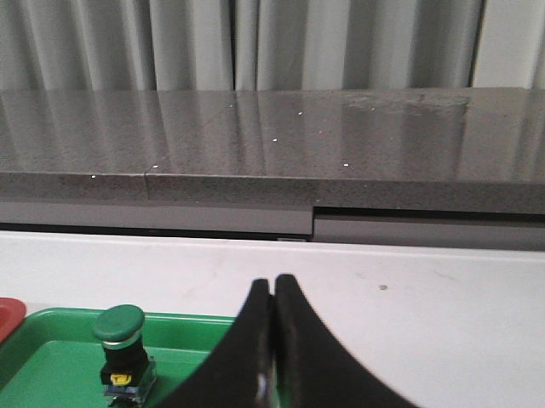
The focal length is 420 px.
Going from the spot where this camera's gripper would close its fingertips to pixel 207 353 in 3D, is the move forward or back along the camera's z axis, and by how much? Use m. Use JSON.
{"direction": "forward", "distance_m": 0.278}

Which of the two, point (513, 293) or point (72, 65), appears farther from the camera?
point (72, 65)

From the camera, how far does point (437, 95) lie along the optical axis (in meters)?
1.004

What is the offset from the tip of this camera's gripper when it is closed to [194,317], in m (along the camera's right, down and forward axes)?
(-0.075, 0.086, 0.285)

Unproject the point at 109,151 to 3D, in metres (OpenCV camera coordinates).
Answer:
(-0.252, -0.067, 0.662)

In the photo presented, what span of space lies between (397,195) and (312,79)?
0.723 metres

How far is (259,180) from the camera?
53.9cm

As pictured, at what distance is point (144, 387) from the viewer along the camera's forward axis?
338 millimetres

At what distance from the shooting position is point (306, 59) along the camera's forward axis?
1.146 metres

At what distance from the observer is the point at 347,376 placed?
68 millimetres

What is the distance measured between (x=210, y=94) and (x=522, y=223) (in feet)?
2.683

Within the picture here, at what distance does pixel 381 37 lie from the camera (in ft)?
3.603

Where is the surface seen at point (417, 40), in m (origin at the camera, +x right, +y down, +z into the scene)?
(0.374, -0.389, 1.067)

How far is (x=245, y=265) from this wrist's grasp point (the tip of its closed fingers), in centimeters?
41.7

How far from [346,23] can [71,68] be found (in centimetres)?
76.0

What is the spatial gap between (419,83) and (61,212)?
3.043 feet

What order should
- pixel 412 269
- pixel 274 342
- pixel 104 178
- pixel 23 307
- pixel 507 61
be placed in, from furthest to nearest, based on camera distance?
pixel 507 61, pixel 104 178, pixel 412 269, pixel 23 307, pixel 274 342

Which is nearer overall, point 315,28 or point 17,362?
point 17,362

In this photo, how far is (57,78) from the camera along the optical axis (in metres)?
1.189

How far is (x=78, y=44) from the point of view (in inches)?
44.65

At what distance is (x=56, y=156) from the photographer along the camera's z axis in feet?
2.119

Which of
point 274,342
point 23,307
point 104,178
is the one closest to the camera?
point 274,342

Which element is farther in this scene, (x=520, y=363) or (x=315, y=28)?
(x=315, y=28)

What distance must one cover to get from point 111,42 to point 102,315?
1010 mm

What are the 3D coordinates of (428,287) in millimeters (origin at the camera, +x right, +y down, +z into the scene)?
(179, 105, 475)

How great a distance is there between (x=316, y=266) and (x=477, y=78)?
2.682 ft

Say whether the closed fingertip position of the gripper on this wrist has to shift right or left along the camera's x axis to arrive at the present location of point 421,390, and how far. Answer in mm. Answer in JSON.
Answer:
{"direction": "right", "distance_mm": 122}
